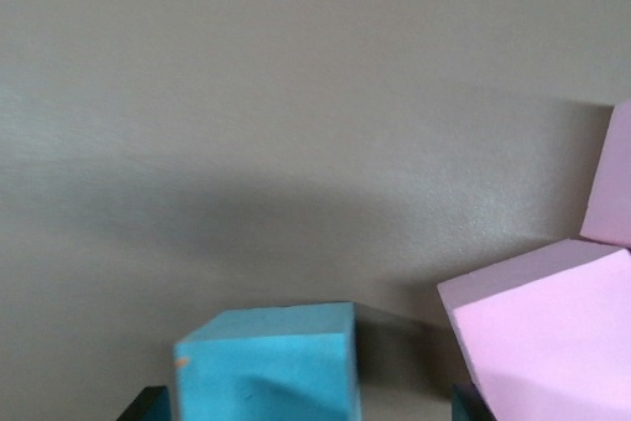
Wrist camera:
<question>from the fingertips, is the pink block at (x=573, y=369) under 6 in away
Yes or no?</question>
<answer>yes</answer>
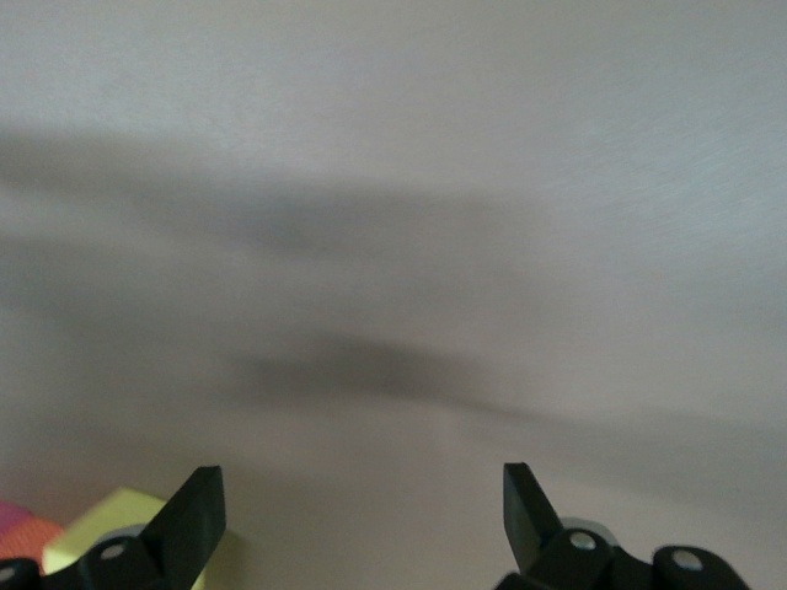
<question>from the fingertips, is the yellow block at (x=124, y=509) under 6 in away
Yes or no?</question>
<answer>no</answer>
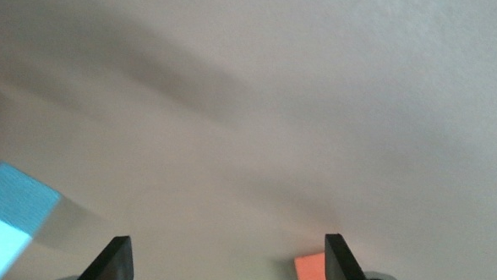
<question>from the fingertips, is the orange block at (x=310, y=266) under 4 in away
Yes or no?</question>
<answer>no</answer>
